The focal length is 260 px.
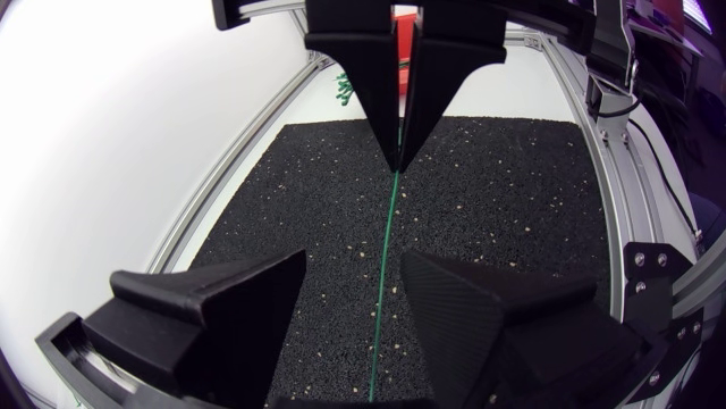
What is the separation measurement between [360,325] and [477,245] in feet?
0.474

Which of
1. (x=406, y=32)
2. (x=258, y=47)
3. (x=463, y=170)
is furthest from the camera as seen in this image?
(x=258, y=47)

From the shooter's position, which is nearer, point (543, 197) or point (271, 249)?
point (543, 197)

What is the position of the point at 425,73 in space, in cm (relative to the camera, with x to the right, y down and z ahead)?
(2.6, -3.9, 8.1)

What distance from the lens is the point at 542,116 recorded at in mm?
324

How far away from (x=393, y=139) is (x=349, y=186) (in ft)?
0.834

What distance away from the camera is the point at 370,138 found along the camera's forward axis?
1.388ft

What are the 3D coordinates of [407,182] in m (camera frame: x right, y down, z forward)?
(0.073, -0.004, 0.331)

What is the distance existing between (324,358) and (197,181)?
0.482 m

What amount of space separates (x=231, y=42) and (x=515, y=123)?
0.661 meters

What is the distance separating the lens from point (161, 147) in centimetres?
43.2

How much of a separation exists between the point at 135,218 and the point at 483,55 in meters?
0.589

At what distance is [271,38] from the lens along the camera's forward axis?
2.132 feet

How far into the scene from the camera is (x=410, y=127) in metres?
0.105

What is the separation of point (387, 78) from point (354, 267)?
0.232 m

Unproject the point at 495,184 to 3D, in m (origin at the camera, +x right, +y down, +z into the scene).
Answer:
(0.172, -0.001, 0.277)

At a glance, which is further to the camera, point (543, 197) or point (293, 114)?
point (293, 114)

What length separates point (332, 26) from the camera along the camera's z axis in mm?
76

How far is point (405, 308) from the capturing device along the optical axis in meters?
0.227

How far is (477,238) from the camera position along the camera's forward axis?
0.246m

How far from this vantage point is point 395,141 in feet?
0.375

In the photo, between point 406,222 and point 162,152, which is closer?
point 406,222

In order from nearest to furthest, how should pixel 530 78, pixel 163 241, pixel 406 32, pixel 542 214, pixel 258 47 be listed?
pixel 542 214
pixel 530 78
pixel 163 241
pixel 406 32
pixel 258 47
